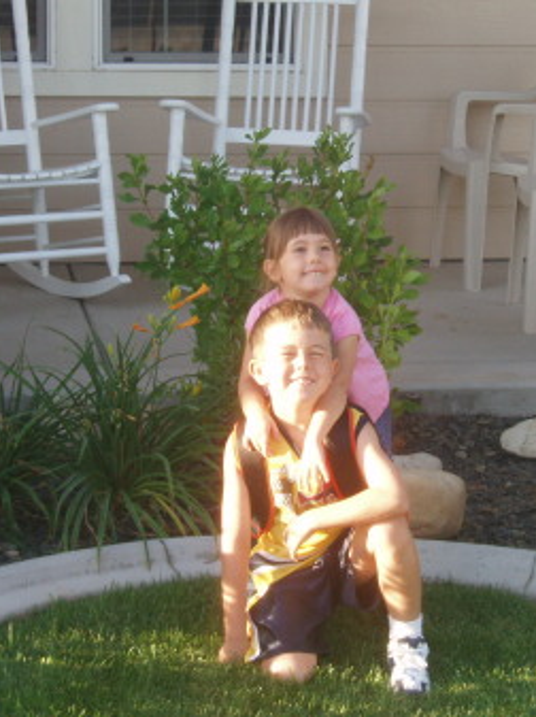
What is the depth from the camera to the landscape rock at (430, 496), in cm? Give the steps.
Edges: (430, 454), (430, 539)
Physical span parallel to the image plane ~ 19.9 cm
Apparent span = 539 - 454 = 85 px
Focal length ~ 1770 px
Distance from the camera = focal length * physical span / apparent span = 1770 * 19.9 / 85 = 414.4 cm
